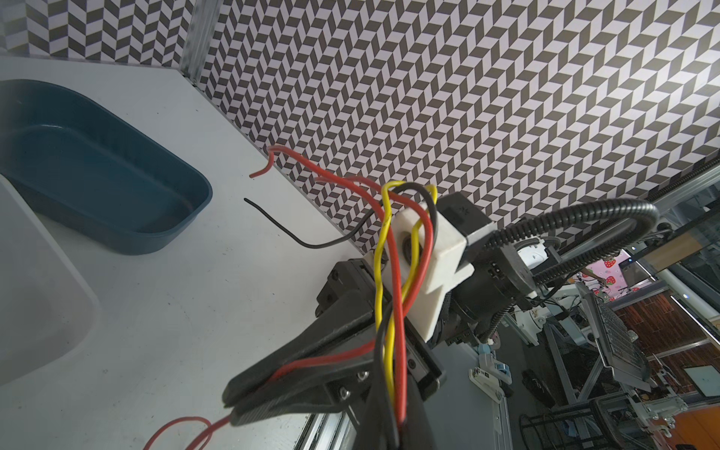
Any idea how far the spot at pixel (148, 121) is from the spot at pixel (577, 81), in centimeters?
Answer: 90.3 centimeters
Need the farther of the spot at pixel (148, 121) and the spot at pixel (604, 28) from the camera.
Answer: The spot at pixel (148, 121)
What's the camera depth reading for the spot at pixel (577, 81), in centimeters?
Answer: 51.3 centimeters
